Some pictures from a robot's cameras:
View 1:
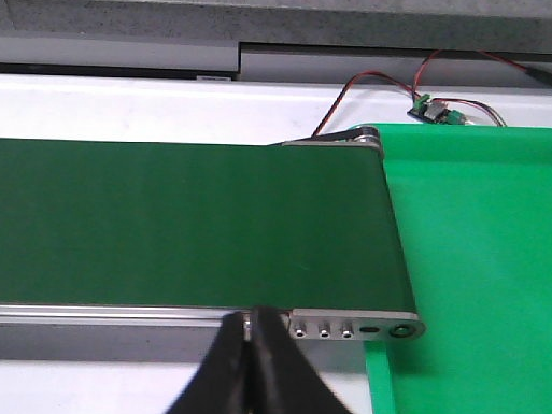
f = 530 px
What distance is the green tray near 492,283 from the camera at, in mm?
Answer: 415
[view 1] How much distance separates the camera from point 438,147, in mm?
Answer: 499
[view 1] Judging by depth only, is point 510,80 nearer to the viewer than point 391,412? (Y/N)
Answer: N
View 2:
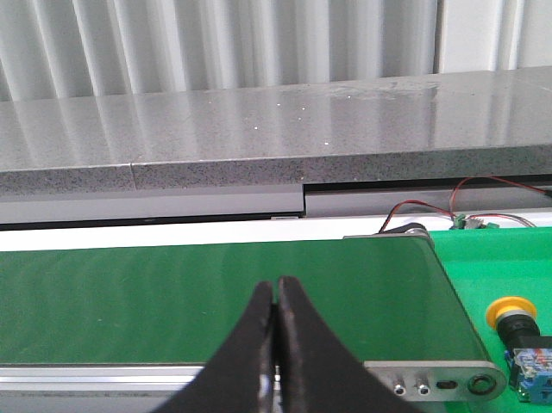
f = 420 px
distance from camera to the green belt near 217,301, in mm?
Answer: 322
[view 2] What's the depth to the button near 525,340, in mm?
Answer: 314
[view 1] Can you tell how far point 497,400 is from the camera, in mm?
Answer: 351
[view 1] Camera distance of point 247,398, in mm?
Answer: 87
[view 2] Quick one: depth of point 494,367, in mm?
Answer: 244
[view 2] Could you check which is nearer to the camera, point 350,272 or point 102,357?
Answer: point 102,357
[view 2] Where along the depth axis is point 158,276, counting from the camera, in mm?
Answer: 360
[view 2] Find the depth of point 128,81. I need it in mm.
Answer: 1035
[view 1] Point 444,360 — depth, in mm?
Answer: 368
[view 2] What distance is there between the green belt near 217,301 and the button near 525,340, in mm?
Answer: 229
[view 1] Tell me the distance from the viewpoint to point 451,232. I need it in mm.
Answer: 449
